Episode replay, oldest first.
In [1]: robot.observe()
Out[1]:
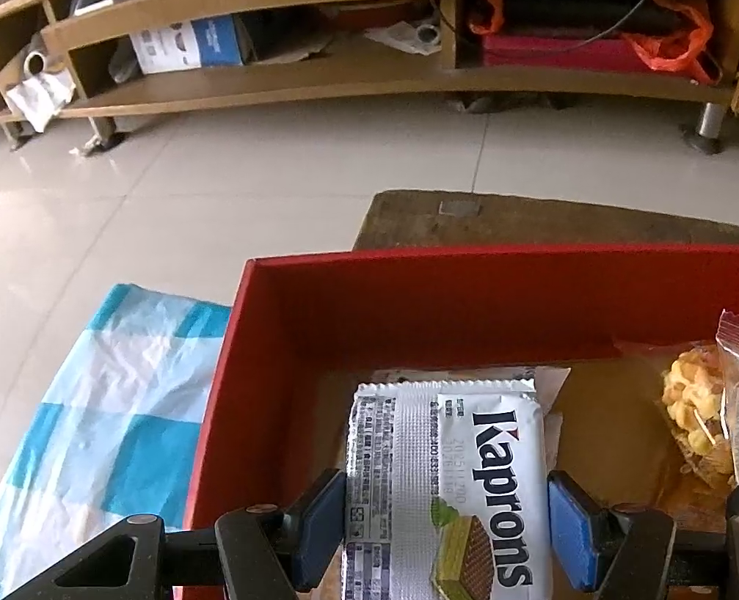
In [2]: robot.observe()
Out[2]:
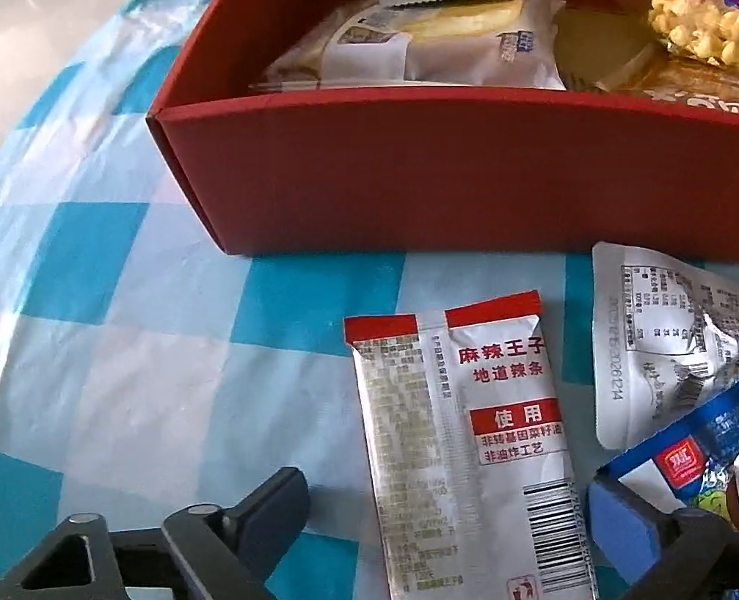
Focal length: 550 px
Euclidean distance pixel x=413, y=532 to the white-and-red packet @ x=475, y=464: 1.0 inches.
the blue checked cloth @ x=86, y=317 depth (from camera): 7.6 inches.
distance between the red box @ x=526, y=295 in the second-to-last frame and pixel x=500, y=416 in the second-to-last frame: 4.0 inches.
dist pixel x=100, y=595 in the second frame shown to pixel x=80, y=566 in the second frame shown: 0.8 inches.
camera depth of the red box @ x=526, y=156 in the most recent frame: 5.5 inches.
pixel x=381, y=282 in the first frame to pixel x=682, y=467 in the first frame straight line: 5.8 inches.
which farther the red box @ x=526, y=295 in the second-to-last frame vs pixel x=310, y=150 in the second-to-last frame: Pixel x=310, y=150 in the second-to-last frame.
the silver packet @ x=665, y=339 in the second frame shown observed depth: 5.8 inches.
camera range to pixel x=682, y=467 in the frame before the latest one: 7.4 inches.
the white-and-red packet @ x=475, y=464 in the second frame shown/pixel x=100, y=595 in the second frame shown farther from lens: The white-and-red packet @ x=475, y=464 in the second frame shown.
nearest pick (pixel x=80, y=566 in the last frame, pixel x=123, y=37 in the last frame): Pixel x=80, y=566 in the last frame.
